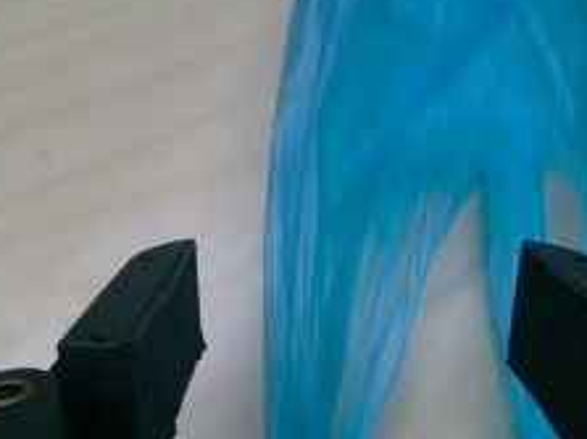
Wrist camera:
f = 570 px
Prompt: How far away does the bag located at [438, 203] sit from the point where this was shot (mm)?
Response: 187 mm from the camera.

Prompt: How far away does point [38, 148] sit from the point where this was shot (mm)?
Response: 212 mm from the camera.

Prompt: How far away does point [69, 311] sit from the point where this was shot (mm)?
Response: 173 mm from the camera.

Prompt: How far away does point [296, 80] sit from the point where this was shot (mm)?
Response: 218 mm from the camera.

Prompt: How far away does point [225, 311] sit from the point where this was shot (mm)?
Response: 171 mm from the camera.

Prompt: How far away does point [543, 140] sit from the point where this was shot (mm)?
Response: 199 mm from the camera.

